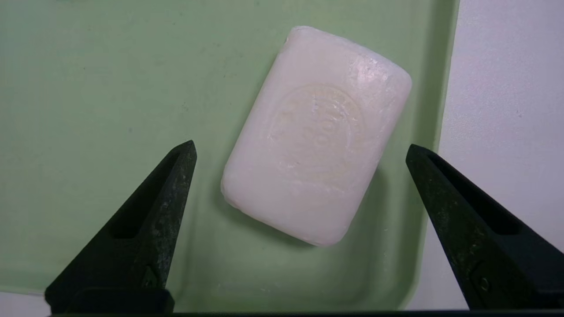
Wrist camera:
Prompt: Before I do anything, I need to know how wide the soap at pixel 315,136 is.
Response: Close to 2.3 inches.

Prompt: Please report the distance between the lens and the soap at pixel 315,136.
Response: Depth: 4.6 inches.

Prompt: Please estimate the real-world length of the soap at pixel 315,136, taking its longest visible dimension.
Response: 3.3 inches or so.

